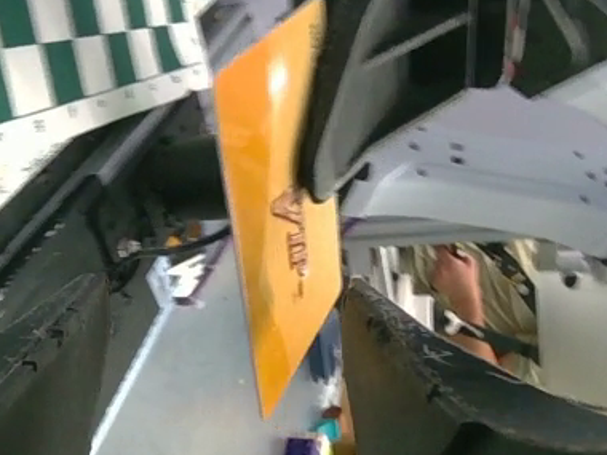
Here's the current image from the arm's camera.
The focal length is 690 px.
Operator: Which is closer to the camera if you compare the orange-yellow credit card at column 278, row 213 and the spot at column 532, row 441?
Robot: spot at column 532, row 441
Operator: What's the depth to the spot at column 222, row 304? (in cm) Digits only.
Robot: 61.5
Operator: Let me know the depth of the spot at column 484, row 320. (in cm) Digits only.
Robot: 162.5
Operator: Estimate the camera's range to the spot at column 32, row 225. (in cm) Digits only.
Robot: 36.9
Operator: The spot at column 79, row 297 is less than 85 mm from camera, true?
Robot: no
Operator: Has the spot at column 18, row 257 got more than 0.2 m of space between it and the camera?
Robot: yes
